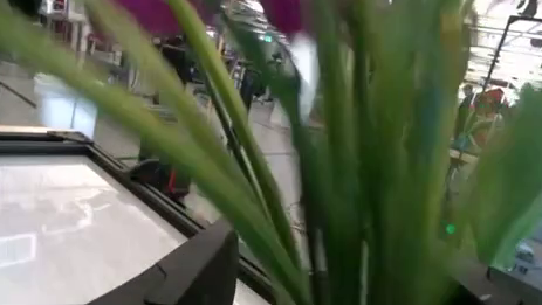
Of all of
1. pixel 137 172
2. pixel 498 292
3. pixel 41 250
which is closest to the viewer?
pixel 498 292

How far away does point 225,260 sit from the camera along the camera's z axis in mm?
88

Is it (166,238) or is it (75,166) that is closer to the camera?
(166,238)

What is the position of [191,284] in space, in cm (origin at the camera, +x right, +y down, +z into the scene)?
(-1.4, 2.3, 6.6)

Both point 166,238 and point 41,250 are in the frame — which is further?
point 166,238

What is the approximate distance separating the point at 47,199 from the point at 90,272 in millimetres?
174

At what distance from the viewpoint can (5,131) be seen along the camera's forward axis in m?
0.642

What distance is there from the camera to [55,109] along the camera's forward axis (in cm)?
262.5

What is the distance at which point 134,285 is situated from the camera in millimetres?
65

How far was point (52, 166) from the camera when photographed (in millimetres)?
590

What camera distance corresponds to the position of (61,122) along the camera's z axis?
2.642 meters

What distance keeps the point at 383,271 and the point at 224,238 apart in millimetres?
37

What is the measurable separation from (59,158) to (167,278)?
0.655m

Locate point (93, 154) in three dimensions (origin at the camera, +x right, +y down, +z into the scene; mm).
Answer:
(-306, 5, 655)

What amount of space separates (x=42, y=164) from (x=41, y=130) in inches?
5.51

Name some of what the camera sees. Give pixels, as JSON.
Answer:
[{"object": "stems", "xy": [366, 227]}]

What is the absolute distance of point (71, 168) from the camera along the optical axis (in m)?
0.600

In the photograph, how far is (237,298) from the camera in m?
0.379
